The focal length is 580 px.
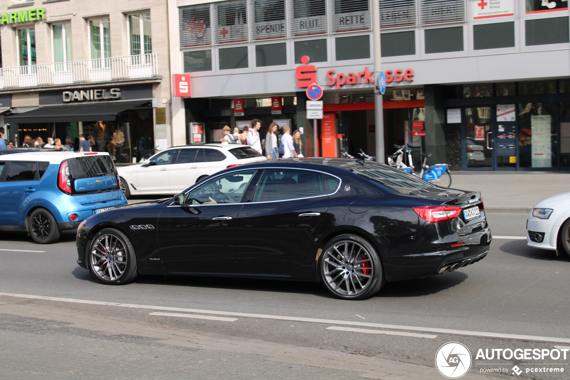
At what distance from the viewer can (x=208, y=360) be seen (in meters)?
4.52

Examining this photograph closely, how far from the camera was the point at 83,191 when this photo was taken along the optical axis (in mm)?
10852

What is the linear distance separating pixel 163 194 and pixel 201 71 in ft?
27.6

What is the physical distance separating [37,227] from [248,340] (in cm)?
728

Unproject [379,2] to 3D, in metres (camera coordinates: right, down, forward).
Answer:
(3.10, -6.18, 19.05)

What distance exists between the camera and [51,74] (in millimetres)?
27750

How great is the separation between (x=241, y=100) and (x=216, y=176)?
60.5 feet

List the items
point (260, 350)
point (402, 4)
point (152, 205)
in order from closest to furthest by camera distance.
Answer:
point (260, 350)
point (152, 205)
point (402, 4)

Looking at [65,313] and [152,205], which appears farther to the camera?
[152,205]

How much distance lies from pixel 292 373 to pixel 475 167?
18.9 m

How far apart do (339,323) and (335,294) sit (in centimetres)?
83

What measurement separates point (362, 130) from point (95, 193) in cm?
1545

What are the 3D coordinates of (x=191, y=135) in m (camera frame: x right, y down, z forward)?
(-4.08, -2.36, 25.16)

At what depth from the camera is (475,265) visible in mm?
7730

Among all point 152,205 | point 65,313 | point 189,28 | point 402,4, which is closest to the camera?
point 65,313

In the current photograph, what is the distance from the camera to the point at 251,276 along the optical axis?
661 cm

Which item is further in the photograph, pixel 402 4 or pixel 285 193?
pixel 402 4

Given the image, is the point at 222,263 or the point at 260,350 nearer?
the point at 260,350

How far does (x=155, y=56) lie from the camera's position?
25250 millimetres

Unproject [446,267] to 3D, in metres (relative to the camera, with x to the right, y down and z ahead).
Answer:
(1.64, 0.79, 5.87)

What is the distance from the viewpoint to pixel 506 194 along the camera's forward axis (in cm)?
1464

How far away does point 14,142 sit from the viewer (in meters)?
28.9

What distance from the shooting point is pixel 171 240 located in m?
6.95
